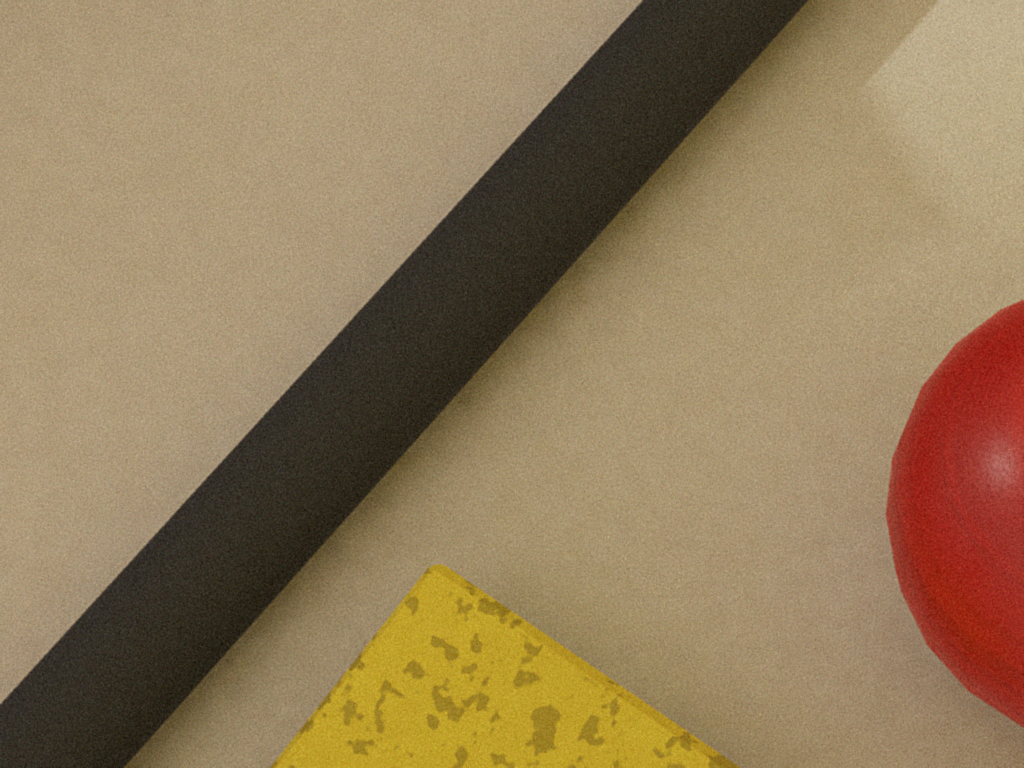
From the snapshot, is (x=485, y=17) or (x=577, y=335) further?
(x=485, y=17)

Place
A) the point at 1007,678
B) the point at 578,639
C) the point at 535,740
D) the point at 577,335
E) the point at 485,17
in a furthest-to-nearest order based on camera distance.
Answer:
the point at 485,17
the point at 577,335
the point at 578,639
the point at 535,740
the point at 1007,678

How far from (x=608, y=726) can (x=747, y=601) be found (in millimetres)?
44

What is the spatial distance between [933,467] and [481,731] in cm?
9.1

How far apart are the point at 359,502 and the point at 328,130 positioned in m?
0.094

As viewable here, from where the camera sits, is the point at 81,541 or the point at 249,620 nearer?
the point at 249,620

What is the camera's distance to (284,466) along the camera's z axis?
0.404 m

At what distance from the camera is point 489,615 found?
381 millimetres

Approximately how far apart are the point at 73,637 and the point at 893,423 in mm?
156

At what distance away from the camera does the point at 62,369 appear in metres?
0.458

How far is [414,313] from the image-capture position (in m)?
0.412

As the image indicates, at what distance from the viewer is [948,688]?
1.245 feet

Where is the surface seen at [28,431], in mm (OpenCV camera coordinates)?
(-100, 10, 453)

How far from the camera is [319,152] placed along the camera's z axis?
0.467 meters

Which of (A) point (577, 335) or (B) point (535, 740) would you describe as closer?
(B) point (535, 740)

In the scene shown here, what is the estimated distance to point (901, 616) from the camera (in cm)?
38.7

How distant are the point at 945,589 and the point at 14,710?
0.560 ft

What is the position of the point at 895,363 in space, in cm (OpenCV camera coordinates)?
(7.2, -0.4, 41.0)

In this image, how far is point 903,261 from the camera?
0.419 m

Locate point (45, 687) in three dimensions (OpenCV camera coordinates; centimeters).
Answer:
(-8.4, 5.5, 39.5)

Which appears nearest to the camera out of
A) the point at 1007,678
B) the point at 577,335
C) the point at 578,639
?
the point at 1007,678

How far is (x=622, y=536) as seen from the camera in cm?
40.8
